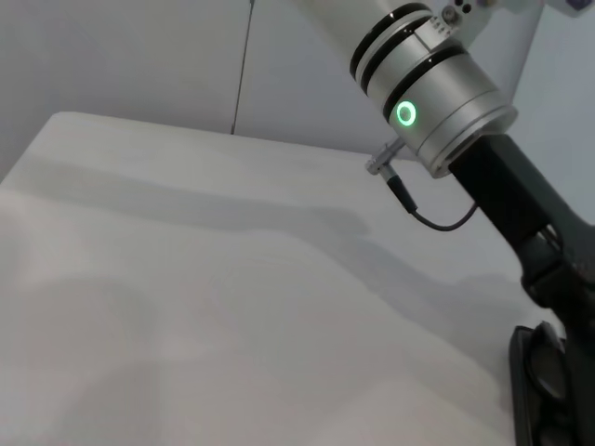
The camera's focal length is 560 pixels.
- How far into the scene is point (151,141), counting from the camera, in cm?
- Approximately 63.7 cm.
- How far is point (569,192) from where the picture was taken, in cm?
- Approximately 72.0 cm.
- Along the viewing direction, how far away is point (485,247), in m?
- Approximately 0.585 m.
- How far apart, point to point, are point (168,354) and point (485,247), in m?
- Approximately 0.375 m.
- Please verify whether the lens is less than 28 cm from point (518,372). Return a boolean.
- False
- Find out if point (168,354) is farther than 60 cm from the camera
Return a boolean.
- False
